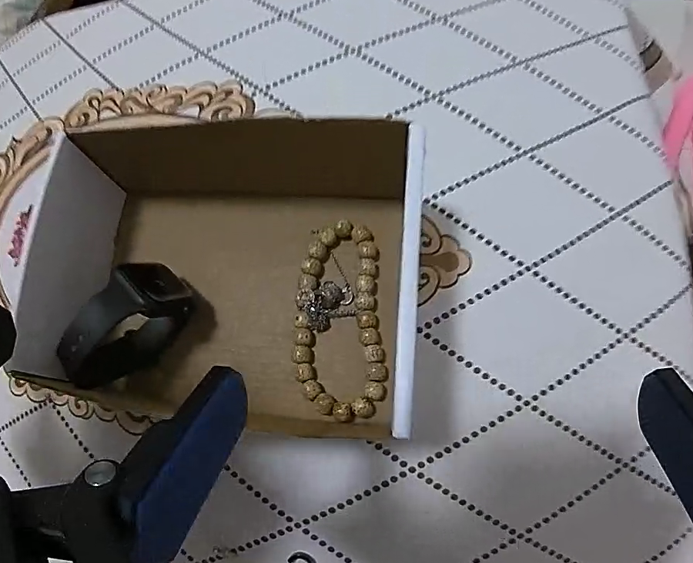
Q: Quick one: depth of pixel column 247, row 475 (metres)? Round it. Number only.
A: 0.22
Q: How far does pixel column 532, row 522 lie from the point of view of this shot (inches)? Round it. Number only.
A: 8
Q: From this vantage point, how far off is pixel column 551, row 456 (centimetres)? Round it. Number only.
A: 20
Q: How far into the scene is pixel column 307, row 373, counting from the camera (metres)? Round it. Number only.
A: 0.22
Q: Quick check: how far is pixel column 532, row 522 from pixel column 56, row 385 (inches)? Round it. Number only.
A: 9
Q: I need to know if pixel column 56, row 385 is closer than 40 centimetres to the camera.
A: Yes.
